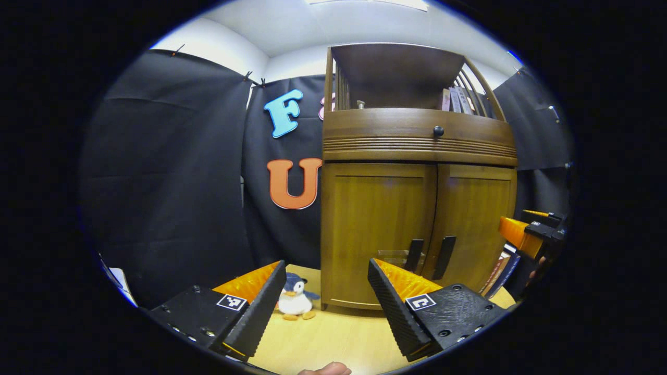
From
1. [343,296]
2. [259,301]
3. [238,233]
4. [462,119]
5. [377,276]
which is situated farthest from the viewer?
[238,233]

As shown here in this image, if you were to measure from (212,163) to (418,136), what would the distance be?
79.9cm

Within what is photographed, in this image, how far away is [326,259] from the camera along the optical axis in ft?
1.242

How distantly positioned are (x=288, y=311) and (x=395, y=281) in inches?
18.81

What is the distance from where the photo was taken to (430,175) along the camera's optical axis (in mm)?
304

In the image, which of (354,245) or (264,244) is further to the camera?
(264,244)

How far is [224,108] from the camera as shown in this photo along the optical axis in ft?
2.054

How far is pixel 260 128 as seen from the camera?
80.4cm

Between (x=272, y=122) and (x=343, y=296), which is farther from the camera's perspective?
(x=272, y=122)

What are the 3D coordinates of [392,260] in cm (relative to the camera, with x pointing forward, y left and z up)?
(33.6, -14.0, -18.6)

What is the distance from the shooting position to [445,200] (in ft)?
0.976

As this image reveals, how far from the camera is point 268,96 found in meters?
0.814

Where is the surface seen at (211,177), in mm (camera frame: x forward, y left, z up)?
(619, 551, 62)

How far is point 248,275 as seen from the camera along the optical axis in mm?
98

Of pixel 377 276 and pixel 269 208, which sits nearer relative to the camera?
pixel 377 276

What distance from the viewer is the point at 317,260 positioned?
82.7 centimetres

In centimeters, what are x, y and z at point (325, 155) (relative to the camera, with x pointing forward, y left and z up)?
(35.1, 1.4, 8.1)

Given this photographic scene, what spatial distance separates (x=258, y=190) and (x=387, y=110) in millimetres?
737

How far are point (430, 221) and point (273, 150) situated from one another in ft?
2.624

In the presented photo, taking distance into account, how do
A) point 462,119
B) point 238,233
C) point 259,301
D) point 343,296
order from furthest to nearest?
point 238,233
point 343,296
point 462,119
point 259,301

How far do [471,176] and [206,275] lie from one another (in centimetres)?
108.1

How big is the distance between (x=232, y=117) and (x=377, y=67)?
0.750 m

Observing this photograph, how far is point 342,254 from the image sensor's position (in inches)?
14.46
